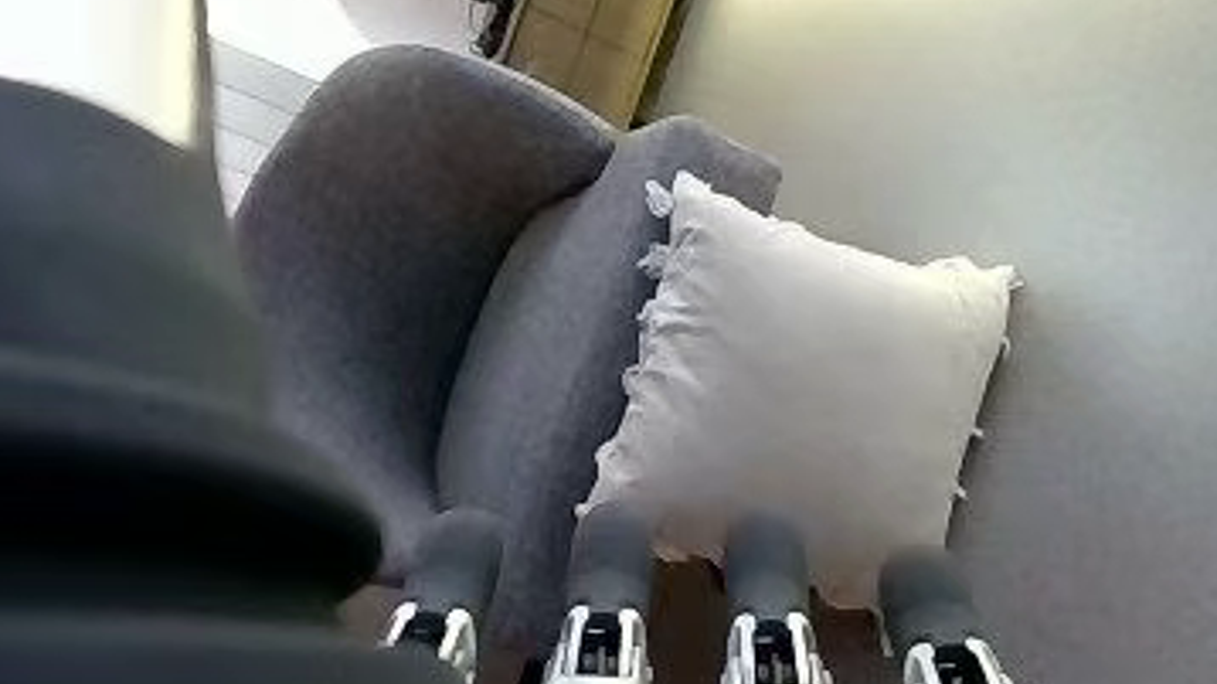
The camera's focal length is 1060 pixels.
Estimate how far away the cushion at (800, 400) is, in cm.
112.5
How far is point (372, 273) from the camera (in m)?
1.70
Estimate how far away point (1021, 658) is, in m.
1.01
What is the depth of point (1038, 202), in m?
1.24
